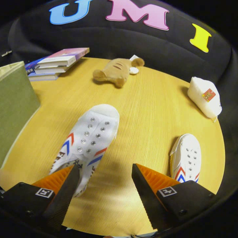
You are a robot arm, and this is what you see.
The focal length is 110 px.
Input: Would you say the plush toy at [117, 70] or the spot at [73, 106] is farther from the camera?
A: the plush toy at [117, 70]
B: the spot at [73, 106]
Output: A: the plush toy at [117, 70]
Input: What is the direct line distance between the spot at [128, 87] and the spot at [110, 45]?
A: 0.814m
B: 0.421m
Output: B: 0.421m
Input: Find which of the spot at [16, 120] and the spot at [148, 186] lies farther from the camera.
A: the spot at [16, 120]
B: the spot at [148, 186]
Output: A: the spot at [16, 120]
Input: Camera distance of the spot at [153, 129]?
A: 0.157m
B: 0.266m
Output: B: 0.266m
